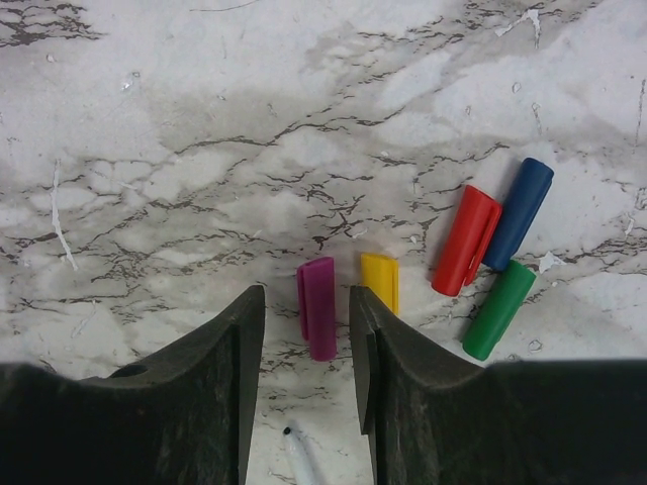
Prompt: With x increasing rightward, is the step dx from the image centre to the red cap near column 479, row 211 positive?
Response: Yes

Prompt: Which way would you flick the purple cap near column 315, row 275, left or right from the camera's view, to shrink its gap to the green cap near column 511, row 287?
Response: Right

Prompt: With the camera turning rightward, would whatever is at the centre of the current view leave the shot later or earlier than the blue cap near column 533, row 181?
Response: Earlier

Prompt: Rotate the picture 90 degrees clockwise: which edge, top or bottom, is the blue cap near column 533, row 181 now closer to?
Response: Bottom

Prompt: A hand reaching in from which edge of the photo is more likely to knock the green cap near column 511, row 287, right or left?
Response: Right

